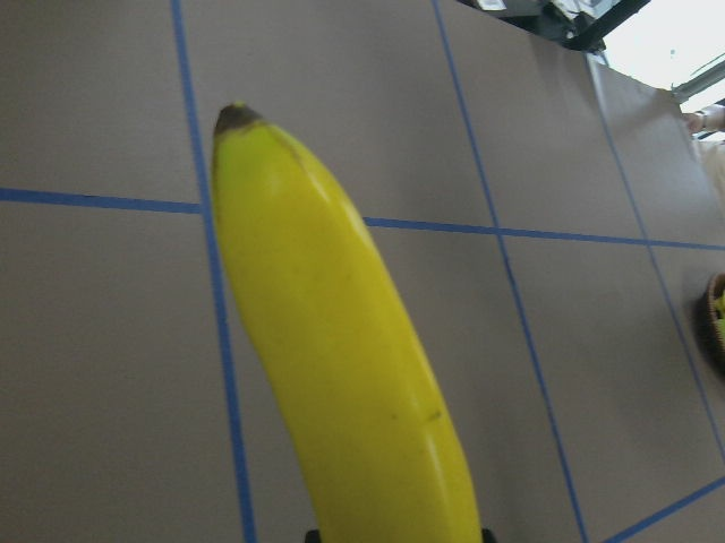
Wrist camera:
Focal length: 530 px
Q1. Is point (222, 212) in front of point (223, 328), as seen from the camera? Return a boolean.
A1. True

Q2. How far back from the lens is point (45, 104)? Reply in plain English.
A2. The depth is 422 millimeters.

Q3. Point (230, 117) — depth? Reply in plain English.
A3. Roughly 128 millimeters from the viewpoint.

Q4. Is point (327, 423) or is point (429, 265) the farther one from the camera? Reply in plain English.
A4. It would be point (429, 265).

